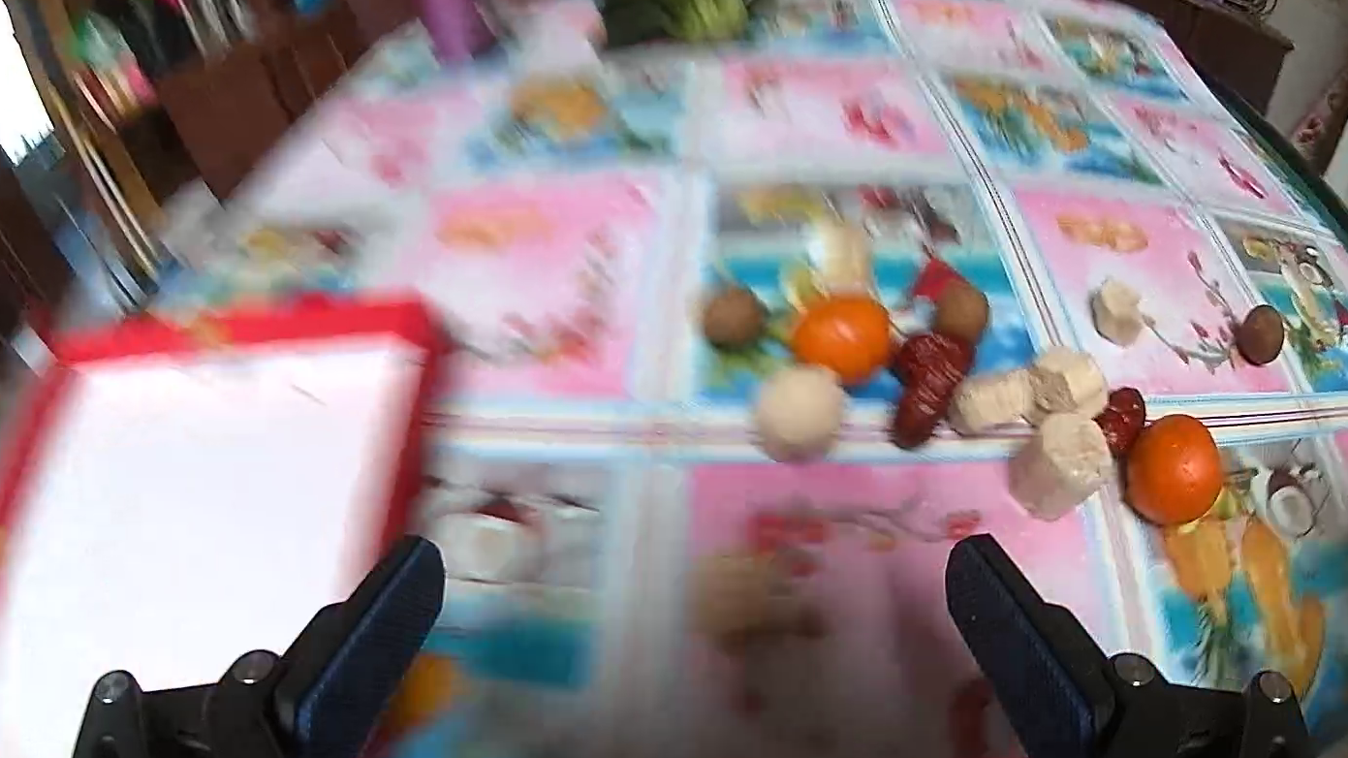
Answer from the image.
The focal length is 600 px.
<question>Output the position of the brown ball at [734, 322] relative to the camera: x, y, z in millimetres, axes x right, y down, z forward.</question>
<answer>(14, -16, 193)</answer>
